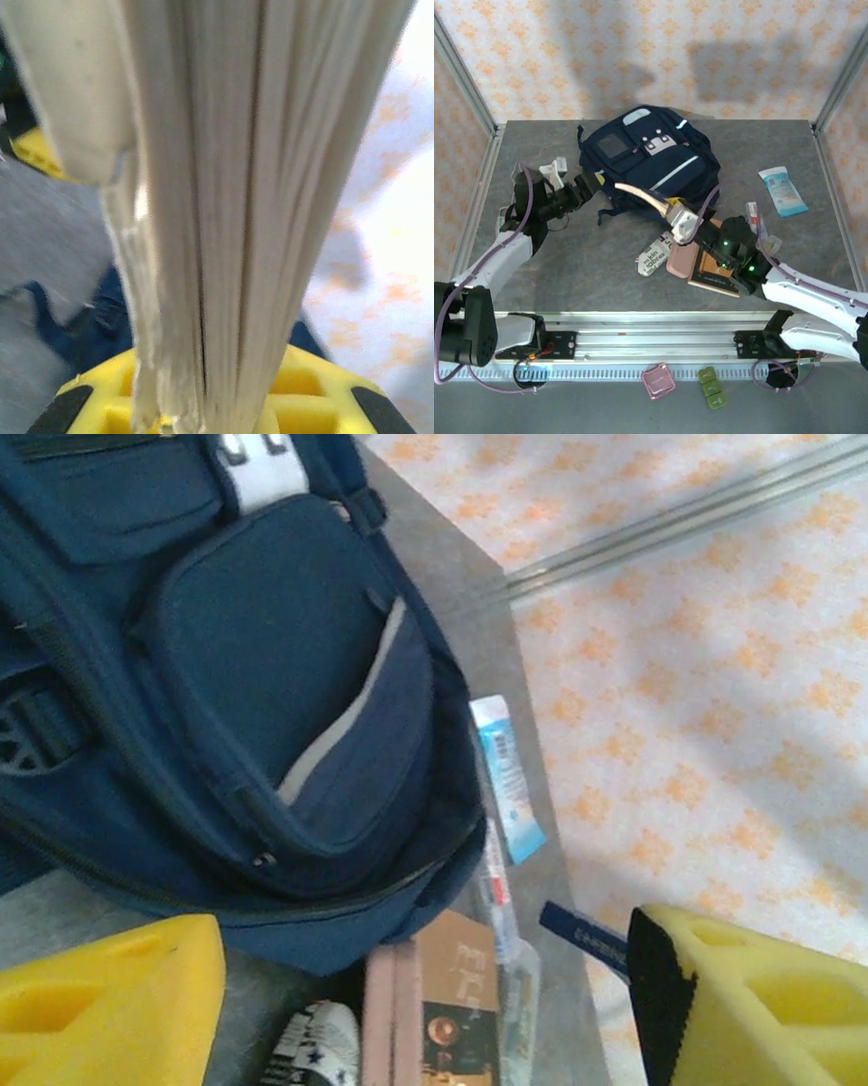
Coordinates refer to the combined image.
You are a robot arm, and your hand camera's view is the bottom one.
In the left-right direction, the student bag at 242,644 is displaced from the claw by 8.4 cm left.
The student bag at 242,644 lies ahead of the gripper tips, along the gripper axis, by 18.8 cm.
